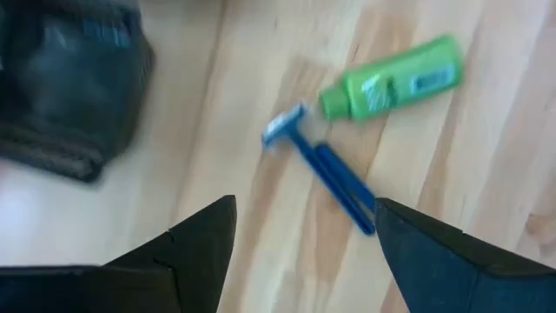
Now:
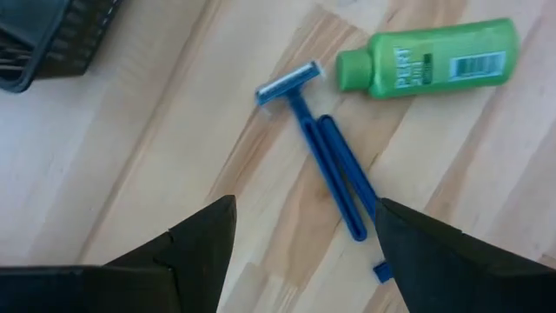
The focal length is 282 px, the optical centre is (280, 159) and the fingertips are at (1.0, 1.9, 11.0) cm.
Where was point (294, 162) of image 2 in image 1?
[303, 185]
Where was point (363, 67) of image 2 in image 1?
[340, 101]
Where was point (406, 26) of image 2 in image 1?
[369, 56]
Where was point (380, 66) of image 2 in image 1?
[354, 97]
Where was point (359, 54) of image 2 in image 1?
[335, 91]
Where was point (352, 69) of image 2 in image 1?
[332, 104]
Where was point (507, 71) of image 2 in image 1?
[458, 77]
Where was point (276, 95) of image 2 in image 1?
[278, 136]
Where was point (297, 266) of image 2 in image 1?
[324, 267]
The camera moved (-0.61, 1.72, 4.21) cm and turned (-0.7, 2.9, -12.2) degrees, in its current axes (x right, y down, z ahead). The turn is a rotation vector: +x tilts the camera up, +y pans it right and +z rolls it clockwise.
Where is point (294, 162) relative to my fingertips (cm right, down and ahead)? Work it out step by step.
In image 1: (303, 185)
Lens distortion: small
Without the rotation = (303, 185) rotated by (0.7, -2.9, 12.2) degrees = (283, 184)
Shift in y = 184 - 162 = 22 px
Pixels from centre = 184 - 159 = 25 px
Depth = (focal length * move down - pixels from centre * move ahead) / shift = (282 * 1.72 - 25 * 4.21) / 22 = (485.04 - 105.25) / 22 = 379.79 / 22 = 17.3 cm
Right of the camera = (x - centre x) * depth / focal length = (294 - 280) * 17.3 / 282 = 0.9 cm
Down from the camera = (y - centre y) * depth / focal length = (162 - 159) * 17.3 / 282 = 0.2 cm
Offset = (right, down, depth) - fingertips = (0.9, 0.2, 17.3) - (1.0, 1.9, 11.0) = (-0.1, -1.7, 6.3) cm
If I closed now, would that point be between the fingertips? no
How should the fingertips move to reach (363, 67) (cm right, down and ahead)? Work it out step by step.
In image 1: (340, 101)
Lens distortion: small
Without the rotation = (340, 101) rotated by (0.7, -2.9, 12.2) degrees = (337, 110)
Shift in y = 110 - 67 = 43 px
Pixels from centre = 110 - 159 = -49 px
Depth = (focal length * move down - pixels from centre * move ahead) / shift = (282 * 1.72 - (-49) * 4.21) / 43 = (485.04 - (-206.29)) / 43 = 691.33 / 43 = 16.1 cm
Right of the camera = (x - centre x) * depth / focal length = (363 - 280) * 16.1 / 282 = 4.7 cm
Down from the camera = (y - centre y) * depth / focal length = (67 - 159) * 16.1 / 282 = -5.3 cm
Offset = (right, down, depth) - fingertips = (4.7, -5.3, 16.1) - (1.0, 1.9, 11.0) = (3.7, -7.2, 5.1) cm
If I closed now, would that point be between the fingertips? no
